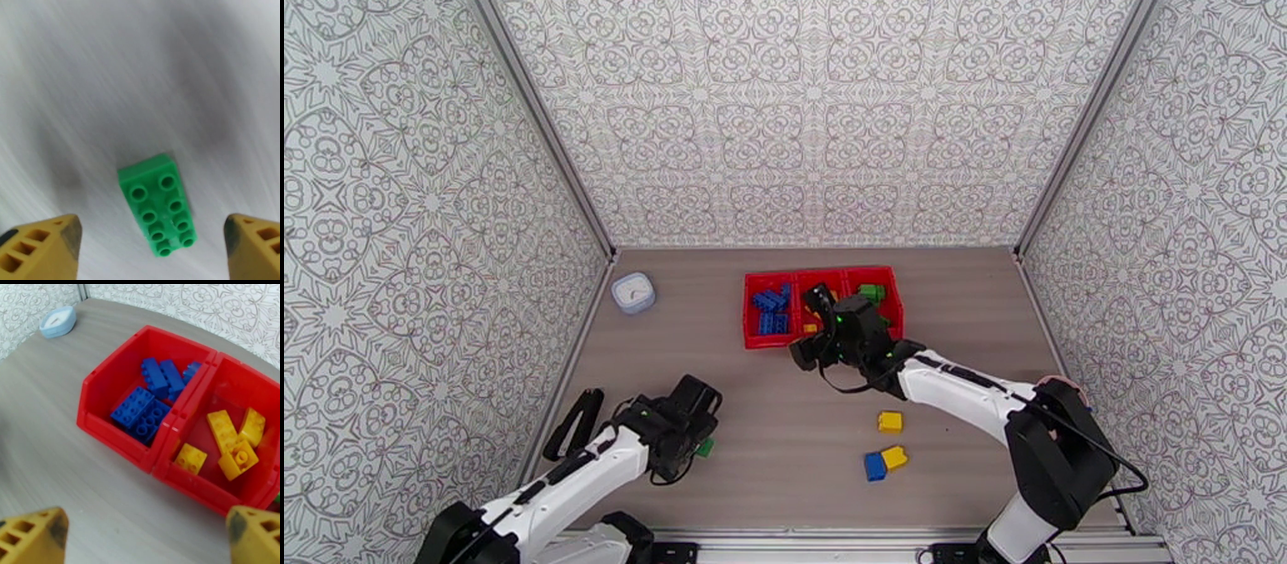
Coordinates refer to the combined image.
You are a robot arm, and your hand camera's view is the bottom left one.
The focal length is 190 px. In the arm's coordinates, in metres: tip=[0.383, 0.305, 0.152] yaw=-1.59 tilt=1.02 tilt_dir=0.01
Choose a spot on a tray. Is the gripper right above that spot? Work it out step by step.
Tray: pixel (114, 432)
Going straight down, the gripper lands at: (158, 525)
Gap right in the picture ≈ -0.049 m
Gap up in the picture ≈ 0.103 m
Picture right, in the arm's axes = (cos(yaw), sin(yaw)) = (cos(-1.59), sin(-1.59)) = (-0.019, -1.000)
Picture up, in the arm's axes = (-sin(yaw), cos(yaw)) = (1.000, -0.019)
Move = gap right · picture right + gap up · picture up = -0.049 · (-0.019, -1.000) + 0.103 · (1.000, -0.019) = (0.104, 0.047) m
Target = tip + move = (0.383, 0.305) + (0.104, 0.047) = (0.487, 0.352) m
Distance to move = √(0.104² + 0.047²) = 0.114 m
Lined up (within 0.02 m)? 0.114 ≥ 0.02, so no
